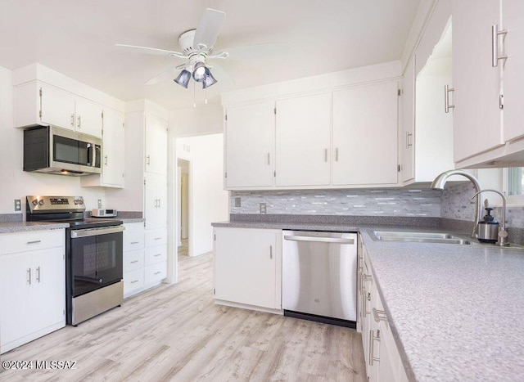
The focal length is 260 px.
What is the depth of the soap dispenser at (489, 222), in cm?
139.0
